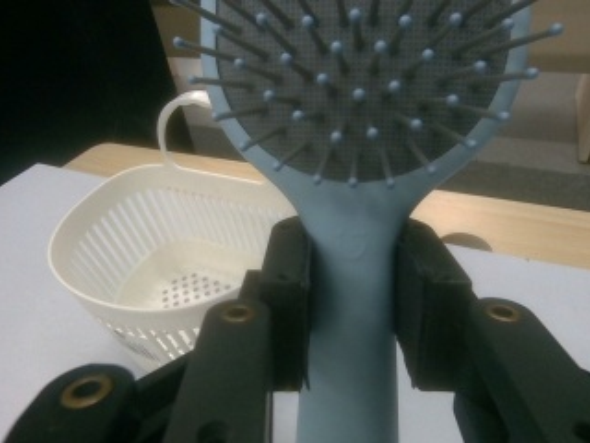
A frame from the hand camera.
Please tell me the depth of point (528, 213) as seen from the camera.
Answer:
380 mm
Which one's further back, the bristles @ (356, 91) or point (48, 120)?
Answer:
point (48, 120)
Could you check which is nearer to the camera, point (61, 21) or point (163, 165)?
Answer:
point (163, 165)
Is point (43, 106) set back farther from the camera than point (80, 360)?
Answer:
yes
Looking at this photo, what's the depth of point (410, 30)?
Answer:
76 mm
I'd like to know the distance between point (528, 213) and the bristles @ (356, 91).
Answer:
370 mm
